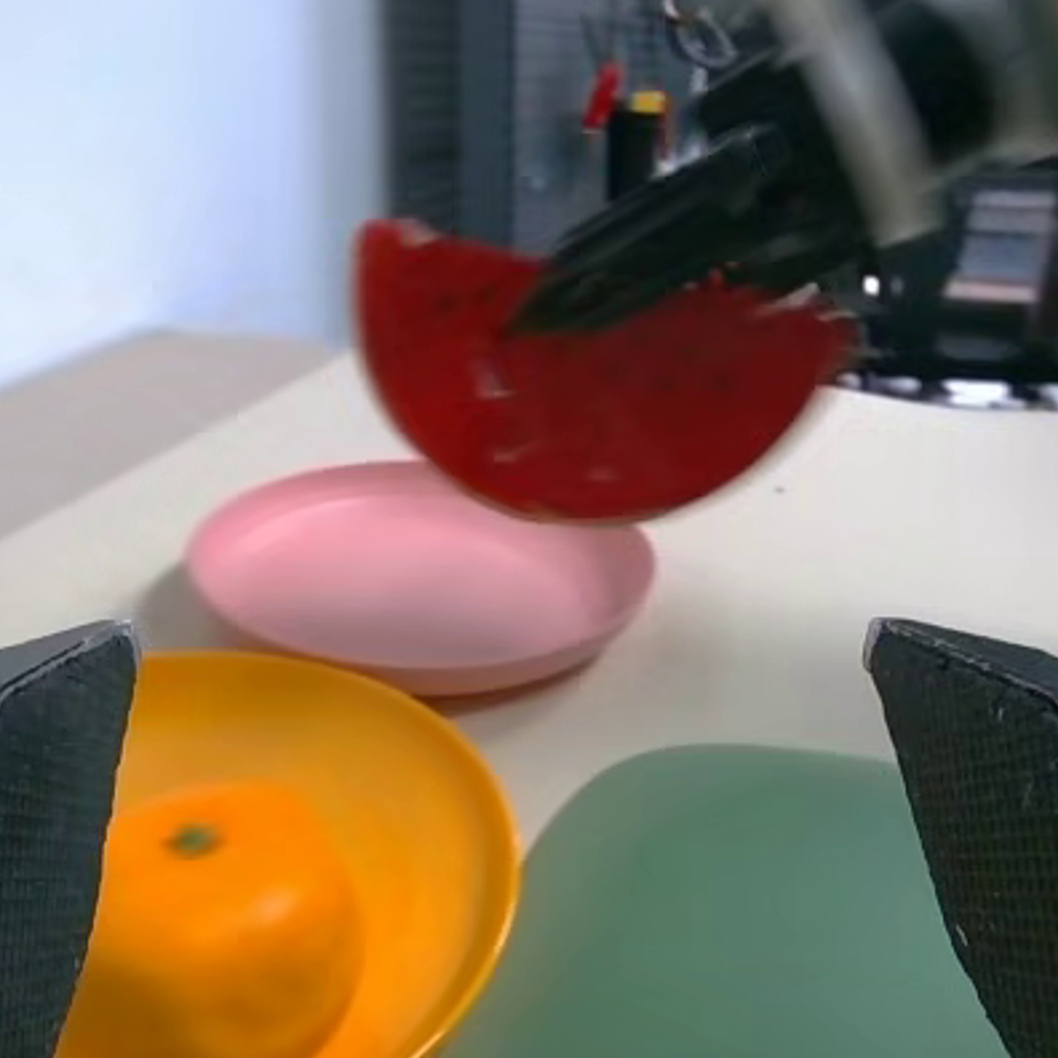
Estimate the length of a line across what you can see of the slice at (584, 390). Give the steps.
Real size ≈ 12.8 cm
Opposite edges: (362, 348), (787, 430)
Size in the image = √((787 − 362)² + (430 − 348)²) = 433 px
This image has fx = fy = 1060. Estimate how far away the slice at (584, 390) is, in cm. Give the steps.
Depth = focal length × real size ÷ size in the image = 1060 × 12.8 ÷ 433 = 31.3 cm
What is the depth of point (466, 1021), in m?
0.244
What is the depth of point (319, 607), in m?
0.425
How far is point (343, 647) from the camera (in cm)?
39.3
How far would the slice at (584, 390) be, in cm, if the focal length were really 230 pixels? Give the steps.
Depth = focal length × real size ÷ size in the image = 230 × 12.8 ÷ 433 = 6.8 cm
